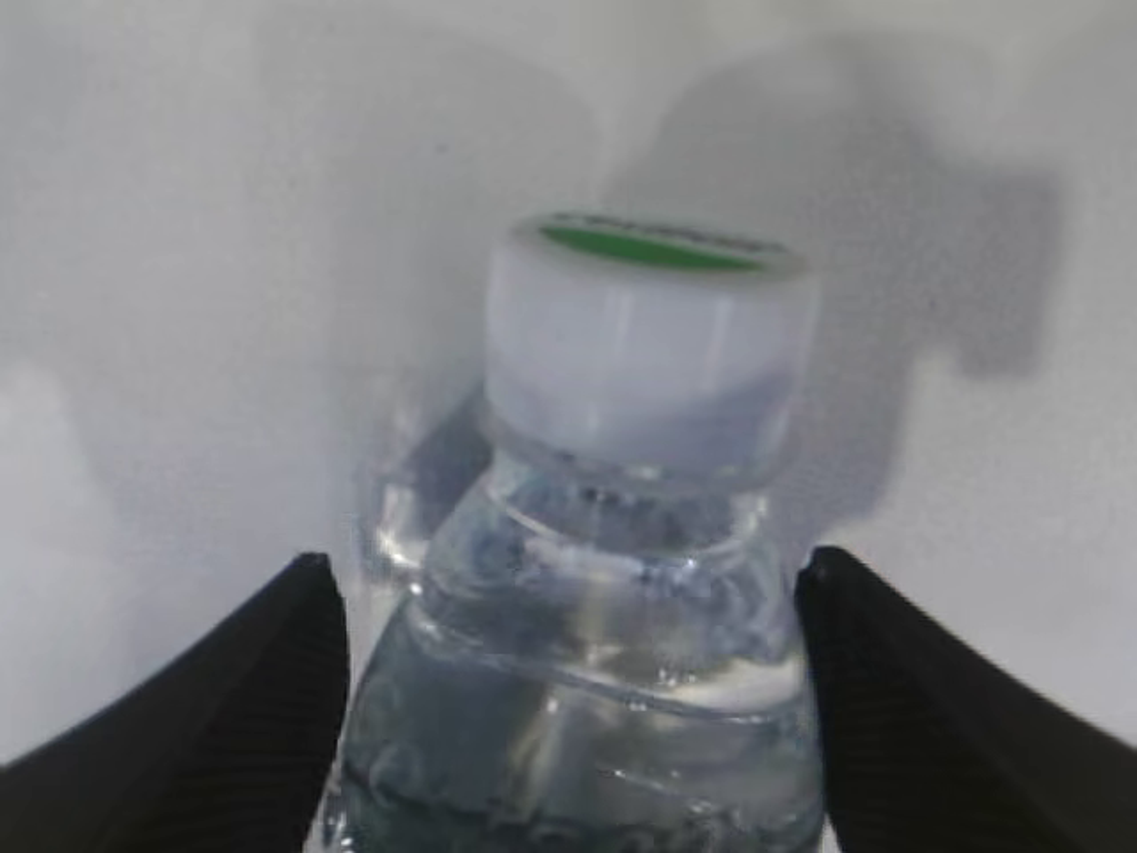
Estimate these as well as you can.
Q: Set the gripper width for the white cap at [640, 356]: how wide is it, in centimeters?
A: 4.2 cm
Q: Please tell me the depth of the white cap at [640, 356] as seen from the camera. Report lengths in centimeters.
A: 10.3 cm
